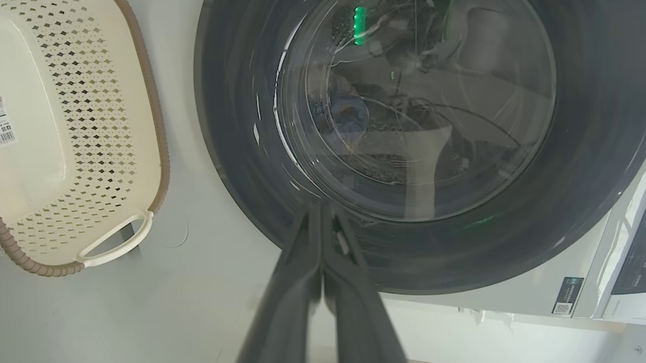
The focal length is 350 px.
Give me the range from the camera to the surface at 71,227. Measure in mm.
389
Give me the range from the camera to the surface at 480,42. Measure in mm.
367
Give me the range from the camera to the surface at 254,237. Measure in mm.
502
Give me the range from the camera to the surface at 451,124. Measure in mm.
411
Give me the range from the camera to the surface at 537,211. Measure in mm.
376
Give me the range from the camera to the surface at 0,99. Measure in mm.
375
